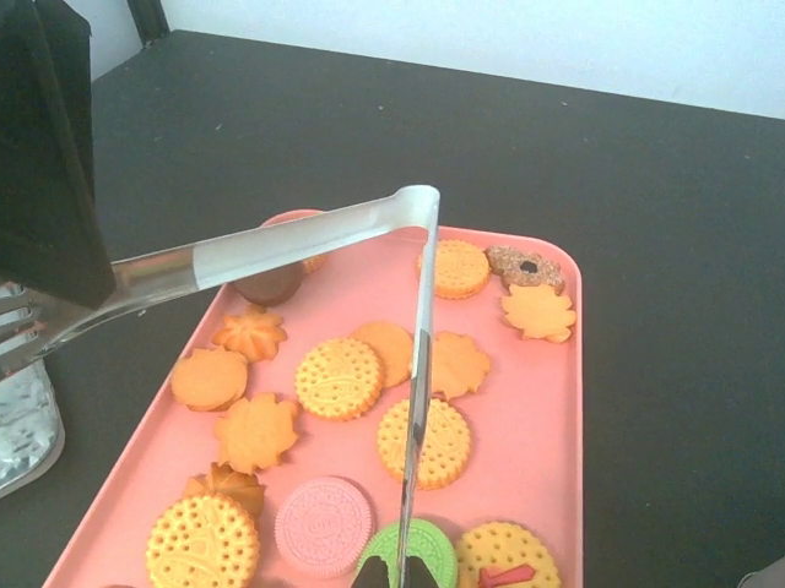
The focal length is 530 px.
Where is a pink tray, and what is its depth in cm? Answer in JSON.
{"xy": [519, 484], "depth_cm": 25.3}
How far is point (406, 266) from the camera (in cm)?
35.7
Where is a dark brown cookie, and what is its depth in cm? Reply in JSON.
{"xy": [270, 287], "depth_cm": 32.3}
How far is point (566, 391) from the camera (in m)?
0.284
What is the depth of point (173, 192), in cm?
42.8
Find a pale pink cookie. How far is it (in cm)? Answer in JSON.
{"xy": [324, 517], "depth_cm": 24.3}
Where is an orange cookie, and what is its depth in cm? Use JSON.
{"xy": [255, 434], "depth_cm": 26.3}
